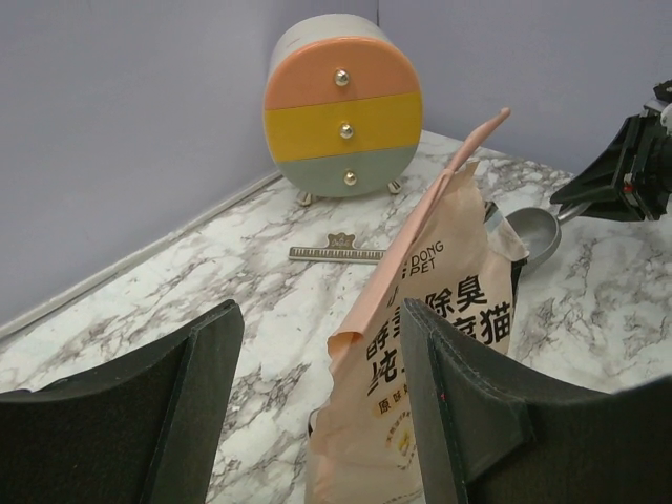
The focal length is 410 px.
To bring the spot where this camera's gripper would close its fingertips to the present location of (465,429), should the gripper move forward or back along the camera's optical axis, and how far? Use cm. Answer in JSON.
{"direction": "back", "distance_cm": 7.4}

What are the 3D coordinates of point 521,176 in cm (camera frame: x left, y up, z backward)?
(-31.3, 13.9, -70.6)

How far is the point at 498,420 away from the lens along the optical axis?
6.0cm

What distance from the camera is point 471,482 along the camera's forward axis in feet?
0.239

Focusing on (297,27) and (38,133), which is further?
(297,27)

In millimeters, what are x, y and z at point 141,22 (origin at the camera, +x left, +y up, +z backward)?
(257, 304, -527)

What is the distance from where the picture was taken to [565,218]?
1.630 feet

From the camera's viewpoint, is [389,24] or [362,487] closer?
[362,487]

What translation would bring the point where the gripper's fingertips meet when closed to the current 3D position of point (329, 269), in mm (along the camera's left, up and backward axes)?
(8, 2, -428)

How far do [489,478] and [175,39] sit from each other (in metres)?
0.654

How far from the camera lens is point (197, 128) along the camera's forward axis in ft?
2.122

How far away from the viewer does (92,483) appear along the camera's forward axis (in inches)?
2.45

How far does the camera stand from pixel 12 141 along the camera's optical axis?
480 mm

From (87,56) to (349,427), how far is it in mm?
532

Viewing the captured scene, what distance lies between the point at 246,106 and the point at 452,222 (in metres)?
0.547

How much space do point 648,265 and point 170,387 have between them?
0.624 metres

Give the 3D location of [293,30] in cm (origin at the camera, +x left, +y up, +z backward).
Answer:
(7.1, 34.7, -62.6)

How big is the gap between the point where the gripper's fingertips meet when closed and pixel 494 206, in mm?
269

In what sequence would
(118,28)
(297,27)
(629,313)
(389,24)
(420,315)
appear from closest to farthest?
(420,315)
(629,313)
(118,28)
(297,27)
(389,24)

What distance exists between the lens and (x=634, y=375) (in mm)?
421

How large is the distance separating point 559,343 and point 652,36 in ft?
1.499

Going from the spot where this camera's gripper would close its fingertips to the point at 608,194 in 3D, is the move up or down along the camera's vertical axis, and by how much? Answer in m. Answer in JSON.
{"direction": "up", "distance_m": 0.086}

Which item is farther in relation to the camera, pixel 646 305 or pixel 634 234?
pixel 634 234

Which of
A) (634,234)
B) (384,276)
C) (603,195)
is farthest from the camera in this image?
(634,234)

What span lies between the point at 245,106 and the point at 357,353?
58.1cm

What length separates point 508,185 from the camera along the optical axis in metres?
0.691

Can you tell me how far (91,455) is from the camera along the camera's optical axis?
0.059 metres
